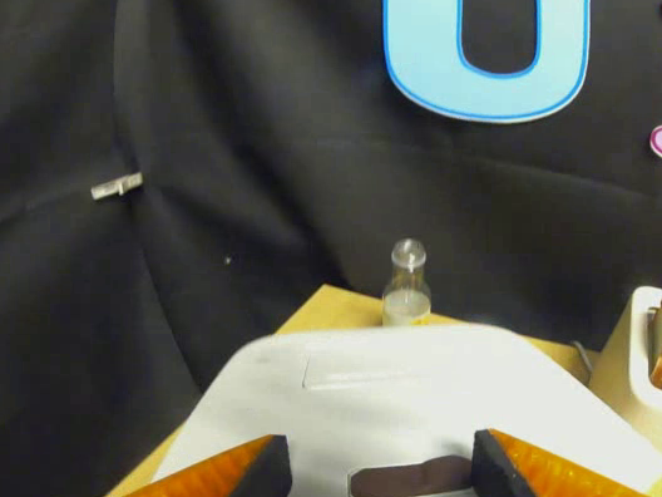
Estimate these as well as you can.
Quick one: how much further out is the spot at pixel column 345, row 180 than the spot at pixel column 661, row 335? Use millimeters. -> 294
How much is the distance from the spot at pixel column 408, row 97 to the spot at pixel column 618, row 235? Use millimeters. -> 366
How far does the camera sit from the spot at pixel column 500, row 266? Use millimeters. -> 554
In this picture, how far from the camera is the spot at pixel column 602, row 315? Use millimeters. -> 506
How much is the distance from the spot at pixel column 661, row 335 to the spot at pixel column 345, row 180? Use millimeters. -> 472
